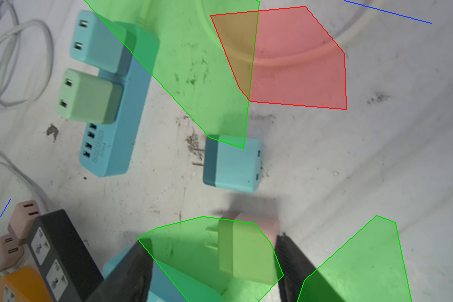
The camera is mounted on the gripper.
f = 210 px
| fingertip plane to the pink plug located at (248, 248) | 0.041 metres |
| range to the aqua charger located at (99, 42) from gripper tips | 0.176 metres |
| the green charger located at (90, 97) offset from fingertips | 0.107 metres left, 0.028 metres up, 0.119 metres forward |
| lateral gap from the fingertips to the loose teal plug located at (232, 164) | 0.019 metres right |
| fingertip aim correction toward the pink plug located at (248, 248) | 0.030 metres right, 0.058 metres down |
